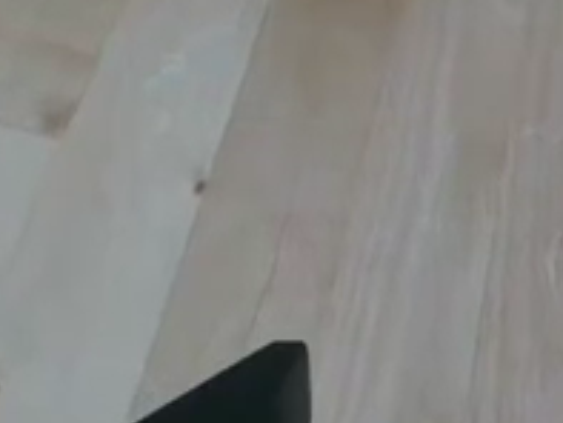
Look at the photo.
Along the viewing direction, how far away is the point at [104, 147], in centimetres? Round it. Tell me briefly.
Relative to the camera, the point at [104, 147] sits at a depth of 31 centimetres.
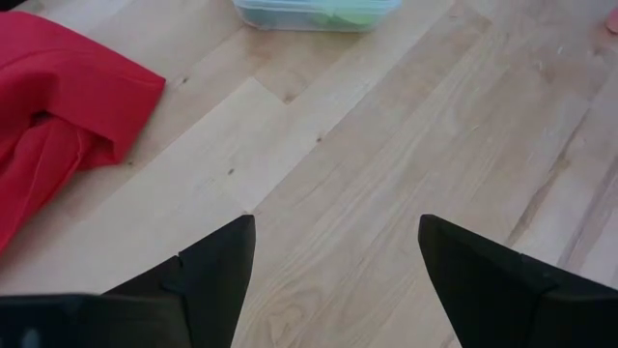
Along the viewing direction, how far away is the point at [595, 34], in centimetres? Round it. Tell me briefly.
Relative to the camera, the point at [595, 34] sits at a depth of 38 centimetres.
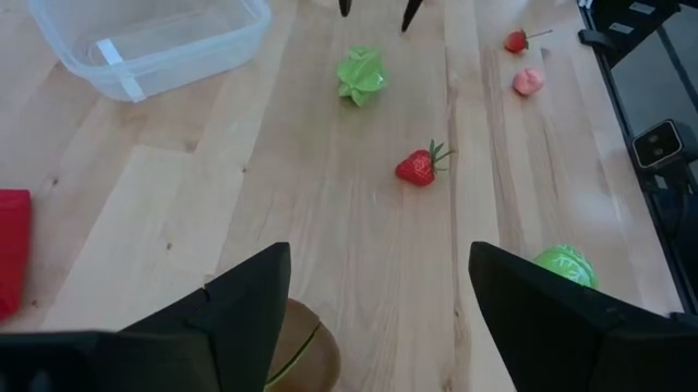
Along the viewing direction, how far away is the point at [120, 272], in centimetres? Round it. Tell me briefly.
Relative to the camera, the point at [120, 272] sits at a depth of 25 centimetres.
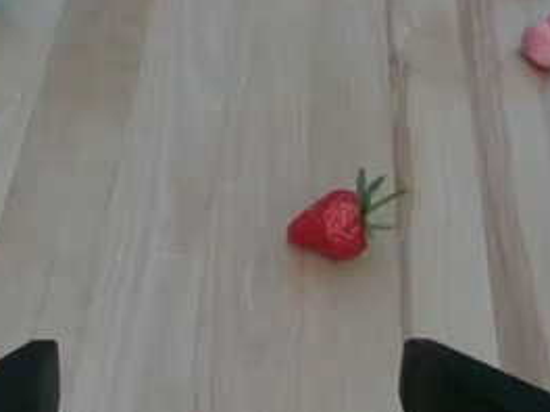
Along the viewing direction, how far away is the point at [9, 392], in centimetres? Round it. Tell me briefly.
Relative to the camera, the point at [9, 392] sits at a depth of 8 centimetres.
